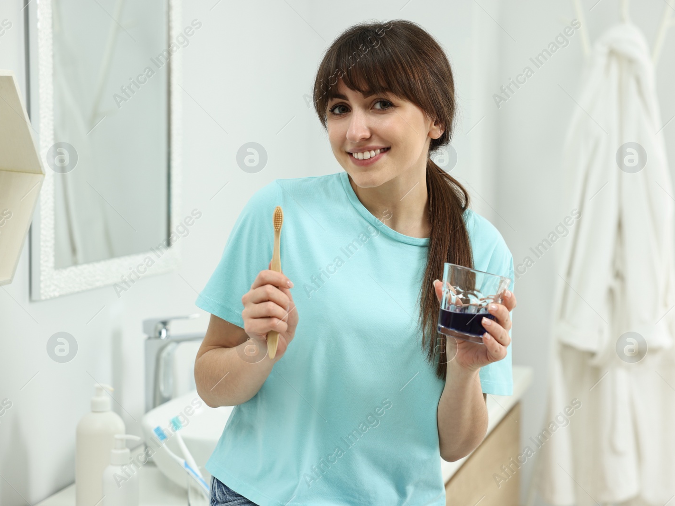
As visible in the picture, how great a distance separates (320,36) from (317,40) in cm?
1

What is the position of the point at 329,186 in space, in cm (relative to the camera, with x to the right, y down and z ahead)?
(-1, -10, 99)

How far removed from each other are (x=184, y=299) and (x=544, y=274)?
124cm

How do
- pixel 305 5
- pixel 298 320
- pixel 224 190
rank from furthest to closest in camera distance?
1. pixel 305 5
2. pixel 224 190
3. pixel 298 320

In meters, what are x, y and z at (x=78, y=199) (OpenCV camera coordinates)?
(-0.47, -0.10, 1.19)

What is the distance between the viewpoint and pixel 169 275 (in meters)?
1.46

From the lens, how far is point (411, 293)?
941 mm

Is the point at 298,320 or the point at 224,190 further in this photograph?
the point at 224,190

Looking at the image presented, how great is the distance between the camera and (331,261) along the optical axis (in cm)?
91

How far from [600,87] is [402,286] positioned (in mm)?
1204

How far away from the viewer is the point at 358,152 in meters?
0.90

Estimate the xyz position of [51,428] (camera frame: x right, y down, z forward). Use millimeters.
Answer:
(-500, 307, 1150)

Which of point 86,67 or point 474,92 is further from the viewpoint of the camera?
point 474,92

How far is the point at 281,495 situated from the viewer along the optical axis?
862 millimetres

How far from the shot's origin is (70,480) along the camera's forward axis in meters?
1.22

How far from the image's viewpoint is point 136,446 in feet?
4.38

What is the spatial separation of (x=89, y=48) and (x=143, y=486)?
800 mm

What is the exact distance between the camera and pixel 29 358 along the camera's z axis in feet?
3.58

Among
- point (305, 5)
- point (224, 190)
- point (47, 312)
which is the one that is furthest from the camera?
point (305, 5)

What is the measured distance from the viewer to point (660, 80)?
202 centimetres

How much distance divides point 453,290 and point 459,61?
3.99 ft

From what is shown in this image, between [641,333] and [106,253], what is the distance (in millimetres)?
1383
